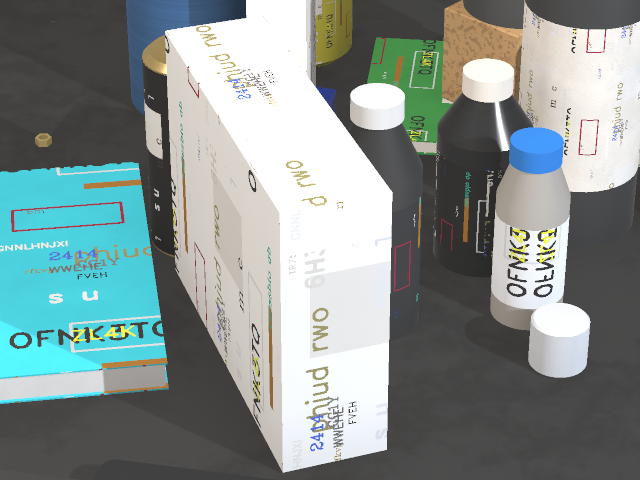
The 3D distance between pixel x=29, y=178 and the bottle at pixel x=473, y=166 comes to 1.0 ft.
Between the bottle at pixel x=473, y=166 and the box at pixel x=280, y=241, the one lying at greater depth is the bottle.
Measured point to point, the cylinder at pixel x=559, y=340 and the box at pixel x=280, y=241 are 0.7 ft apart.
Between pixel x=398, y=54 and pixel x=546, y=111, the distance is 0.8 ft.
